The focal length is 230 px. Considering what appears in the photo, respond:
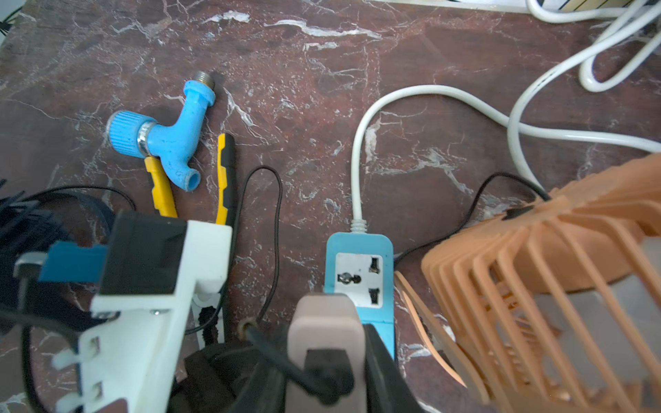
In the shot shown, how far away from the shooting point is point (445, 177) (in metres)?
0.209

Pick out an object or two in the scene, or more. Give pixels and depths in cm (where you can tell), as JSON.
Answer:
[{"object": "beige plug", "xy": [325, 332], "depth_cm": 7.5}, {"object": "blue tap", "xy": [168, 139], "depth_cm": 20.8}, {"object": "orange desk fan", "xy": [536, 286]}, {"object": "blue power strip", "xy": [359, 272], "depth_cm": 16.6}]

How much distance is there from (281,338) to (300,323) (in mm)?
14

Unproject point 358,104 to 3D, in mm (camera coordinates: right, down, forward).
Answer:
(33, -93, 231)

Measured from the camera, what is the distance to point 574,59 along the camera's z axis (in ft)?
0.615

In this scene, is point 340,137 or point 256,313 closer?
point 256,313

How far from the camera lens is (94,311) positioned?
8.2cm

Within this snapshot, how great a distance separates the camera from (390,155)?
21.7cm

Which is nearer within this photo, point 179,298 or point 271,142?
point 179,298

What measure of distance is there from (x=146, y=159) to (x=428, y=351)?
28.8 centimetres

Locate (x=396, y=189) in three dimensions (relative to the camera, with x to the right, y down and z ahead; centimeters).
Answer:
(6.5, -1.3, 21.0)

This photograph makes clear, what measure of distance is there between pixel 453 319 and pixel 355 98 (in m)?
0.197

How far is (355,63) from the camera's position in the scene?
0.795 feet

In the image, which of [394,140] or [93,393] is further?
[394,140]

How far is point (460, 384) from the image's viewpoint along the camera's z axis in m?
0.172

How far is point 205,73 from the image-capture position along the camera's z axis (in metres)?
0.250

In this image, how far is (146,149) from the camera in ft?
0.682

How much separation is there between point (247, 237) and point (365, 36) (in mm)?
230
